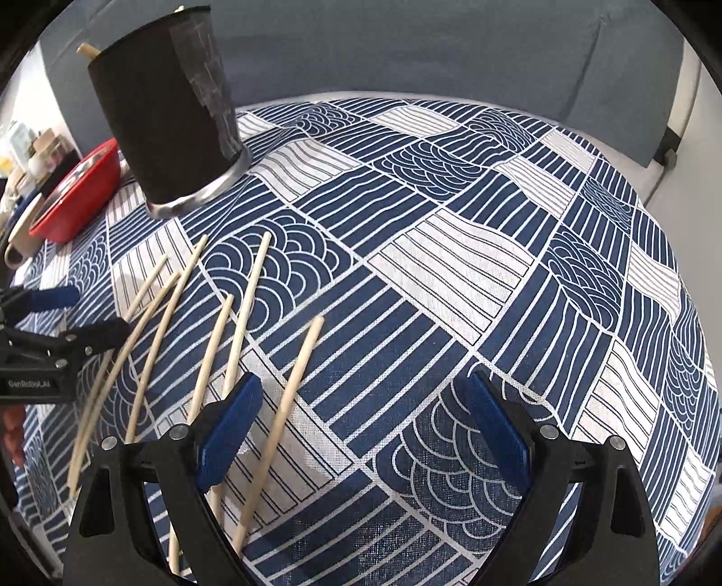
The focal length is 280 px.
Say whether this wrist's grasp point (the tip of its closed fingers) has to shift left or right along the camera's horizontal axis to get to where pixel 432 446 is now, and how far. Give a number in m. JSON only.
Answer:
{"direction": "right", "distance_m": 0.029}

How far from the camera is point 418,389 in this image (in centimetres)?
11.5

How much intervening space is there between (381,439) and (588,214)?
0.25 metres

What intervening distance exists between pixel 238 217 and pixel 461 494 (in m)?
0.21

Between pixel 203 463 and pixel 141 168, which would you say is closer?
pixel 203 463

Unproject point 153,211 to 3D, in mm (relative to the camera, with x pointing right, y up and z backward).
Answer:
(-185, 79, -188)

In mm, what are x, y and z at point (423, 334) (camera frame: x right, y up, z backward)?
(30, -16, -129)

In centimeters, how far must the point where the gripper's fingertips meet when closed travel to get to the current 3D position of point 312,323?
3.5

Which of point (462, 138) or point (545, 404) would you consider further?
point (462, 138)

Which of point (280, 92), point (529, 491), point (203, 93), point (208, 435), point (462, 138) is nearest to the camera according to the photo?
point (529, 491)

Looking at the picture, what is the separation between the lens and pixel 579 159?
0.23 meters

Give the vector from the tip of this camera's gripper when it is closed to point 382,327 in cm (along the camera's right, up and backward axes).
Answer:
(0.9, 2.3, -0.2)

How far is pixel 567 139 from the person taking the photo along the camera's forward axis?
0.826 ft

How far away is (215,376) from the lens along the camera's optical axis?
0.12 meters

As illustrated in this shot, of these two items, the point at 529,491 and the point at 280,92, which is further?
the point at 280,92

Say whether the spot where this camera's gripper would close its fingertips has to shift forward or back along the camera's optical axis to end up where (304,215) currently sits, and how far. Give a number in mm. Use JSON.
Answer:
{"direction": "forward", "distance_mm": 45}

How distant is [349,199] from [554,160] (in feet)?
0.80

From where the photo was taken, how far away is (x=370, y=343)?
128 millimetres

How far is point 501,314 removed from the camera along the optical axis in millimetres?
132

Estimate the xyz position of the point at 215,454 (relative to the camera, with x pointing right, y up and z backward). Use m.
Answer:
(-0.044, -0.047, -0.066)

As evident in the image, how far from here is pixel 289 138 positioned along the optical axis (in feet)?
0.77

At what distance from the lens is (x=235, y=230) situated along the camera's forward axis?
0.557ft

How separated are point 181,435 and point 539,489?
9.8cm

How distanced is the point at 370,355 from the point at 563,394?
0.10 metres

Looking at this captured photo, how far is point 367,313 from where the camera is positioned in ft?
0.45

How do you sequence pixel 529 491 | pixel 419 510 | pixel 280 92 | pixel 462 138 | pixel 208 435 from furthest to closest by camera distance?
pixel 280 92 → pixel 462 138 → pixel 419 510 → pixel 208 435 → pixel 529 491

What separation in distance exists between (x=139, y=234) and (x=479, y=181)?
0.29 m
